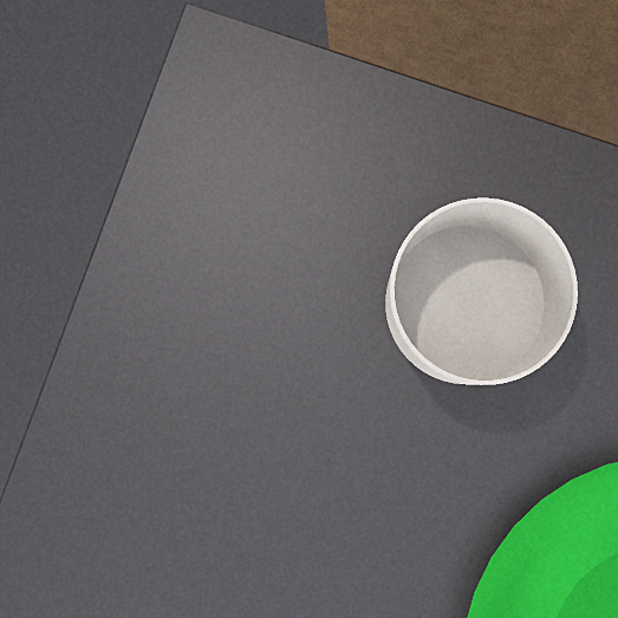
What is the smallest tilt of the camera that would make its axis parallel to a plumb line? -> ~6 degrees
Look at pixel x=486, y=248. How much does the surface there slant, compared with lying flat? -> ~0 degrees
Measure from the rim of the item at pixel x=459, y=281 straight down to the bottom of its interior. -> ~0.069 meters
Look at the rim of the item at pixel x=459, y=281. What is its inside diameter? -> ~0.090 meters
